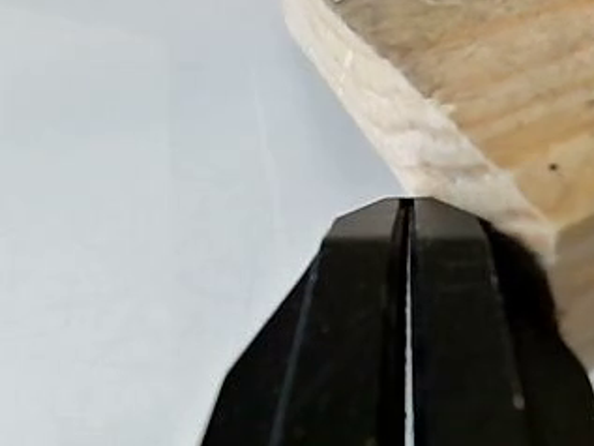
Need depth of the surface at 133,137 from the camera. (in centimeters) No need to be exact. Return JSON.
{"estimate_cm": 16}
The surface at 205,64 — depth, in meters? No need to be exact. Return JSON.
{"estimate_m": 0.18}
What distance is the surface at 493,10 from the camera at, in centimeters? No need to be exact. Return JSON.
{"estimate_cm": 11}
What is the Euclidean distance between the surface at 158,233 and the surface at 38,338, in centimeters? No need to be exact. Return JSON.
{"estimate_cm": 3}
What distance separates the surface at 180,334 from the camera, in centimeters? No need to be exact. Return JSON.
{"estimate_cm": 13}
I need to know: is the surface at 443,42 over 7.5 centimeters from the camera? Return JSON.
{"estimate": true}
